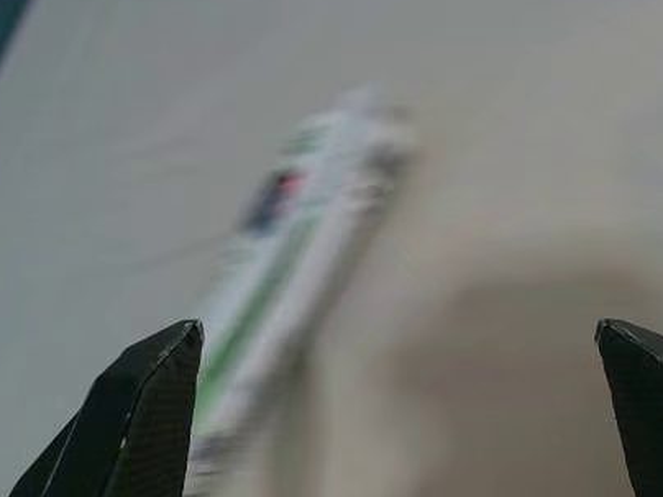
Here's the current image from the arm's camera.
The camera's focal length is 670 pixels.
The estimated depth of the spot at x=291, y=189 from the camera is 175 mm.
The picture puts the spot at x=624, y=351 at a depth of 98 mm.
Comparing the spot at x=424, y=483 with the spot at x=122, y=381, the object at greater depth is the spot at x=424, y=483.
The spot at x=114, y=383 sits 83 mm from the camera.
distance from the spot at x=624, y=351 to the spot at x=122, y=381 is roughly 71 mm
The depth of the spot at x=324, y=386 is 161 mm.
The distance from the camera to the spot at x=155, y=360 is 89 mm.
